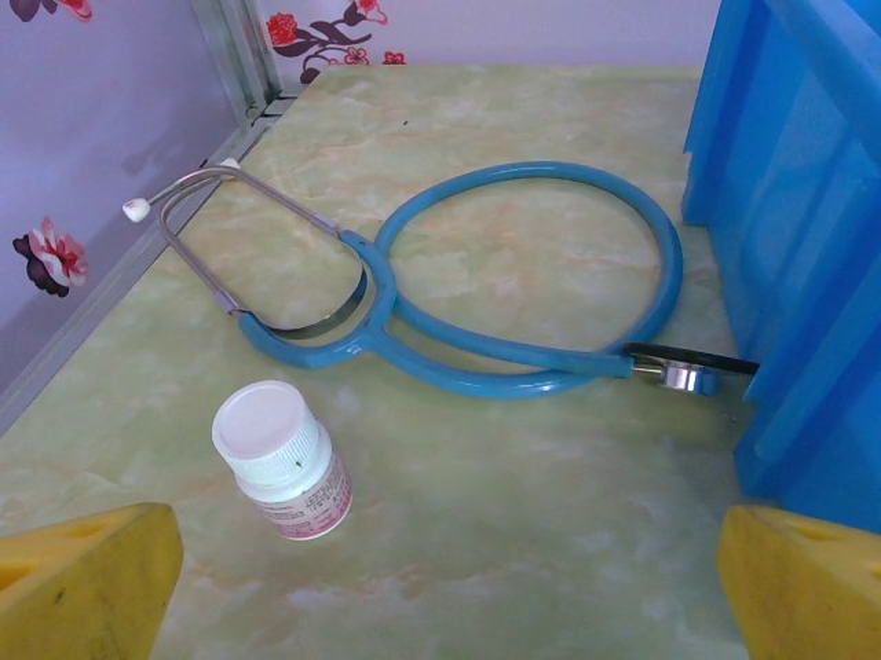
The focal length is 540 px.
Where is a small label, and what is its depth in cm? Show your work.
Pixel: (317, 512)
Endpoints: (277, 525), (350, 481)
Size in the image = sqrt((350 - 277)^2 + (525 - 481)^2) = 85 px
Physical size: about 2.5 cm
Distance from the camera = focal length * physical size / size in the image = 540 * 2.5 / 85 = 15.9 cm
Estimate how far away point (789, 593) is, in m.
0.075
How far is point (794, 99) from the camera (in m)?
0.155
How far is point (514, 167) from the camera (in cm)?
29.6
